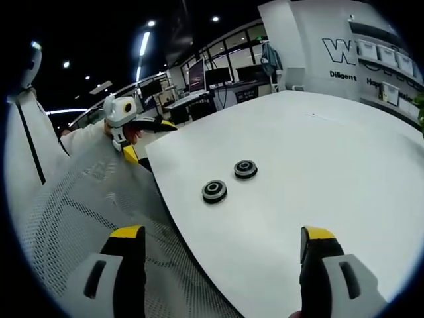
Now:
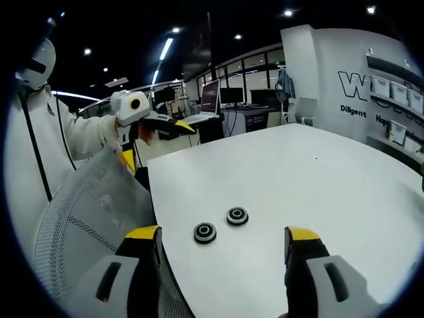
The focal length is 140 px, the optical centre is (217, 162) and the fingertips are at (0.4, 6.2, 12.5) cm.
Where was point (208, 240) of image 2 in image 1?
[218, 198]
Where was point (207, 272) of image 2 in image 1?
[222, 233]
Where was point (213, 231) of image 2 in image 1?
[223, 187]
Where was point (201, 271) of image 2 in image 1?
[215, 233]
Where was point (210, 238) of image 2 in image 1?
[220, 195]
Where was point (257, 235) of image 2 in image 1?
[268, 187]
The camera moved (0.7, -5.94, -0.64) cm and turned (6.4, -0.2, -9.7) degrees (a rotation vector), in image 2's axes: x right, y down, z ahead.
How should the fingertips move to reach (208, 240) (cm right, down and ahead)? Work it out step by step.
In image 1: (218, 198)
Lens distortion: too large to triangulate
Estimated depth ≈ 22.5 cm
Right of the camera ≈ -1.7 cm
Down from the camera ≈ 14.1 cm
Offset = (right, down, depth) - fingertips = (-1.7, 14.1, 22.5) - (0.4, 6.2, 12.5) = (-2.1, 7.9, 10.0) cm
Is that point where the fingertips would close? no
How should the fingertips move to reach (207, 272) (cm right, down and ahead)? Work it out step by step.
In image 1: (222, 233)
Lens distortion: too large to triangulate
Estimated depth ≈ 17.7 cm
Right of the camera ≈ -1.7 cm
Down from the camera ≈ 18.0 cm
Offset = (right, down, depth) - fingertips = (-1.7, 18.0, 17.7) - (0.4, 6.2, 12.5) = (-2.1, 11.8, 5.2) cm
Is that point where the fingertips would close? no
